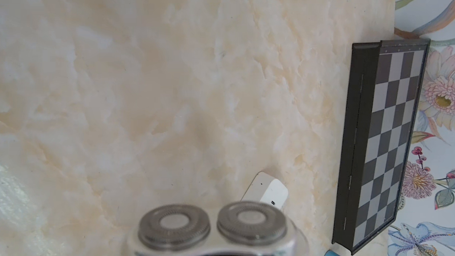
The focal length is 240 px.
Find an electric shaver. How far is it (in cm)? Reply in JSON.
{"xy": [210, 233], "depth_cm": 6.6}
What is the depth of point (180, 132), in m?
0.227
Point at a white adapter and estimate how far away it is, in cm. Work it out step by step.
Position in the image: (265, 190)
Endpoints: (250, 184), (285, 202)
Size in pixels = √((285 − 250)² + (202 − 184)²) = 39 px
Actual size ≈ 4.6 cm
Depth = focal length × actual size ÷ size in pixels = 240 × 4.6 ÷ 39 = 28.3 cm
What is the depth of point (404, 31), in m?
0.409
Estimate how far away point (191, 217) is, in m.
0.070
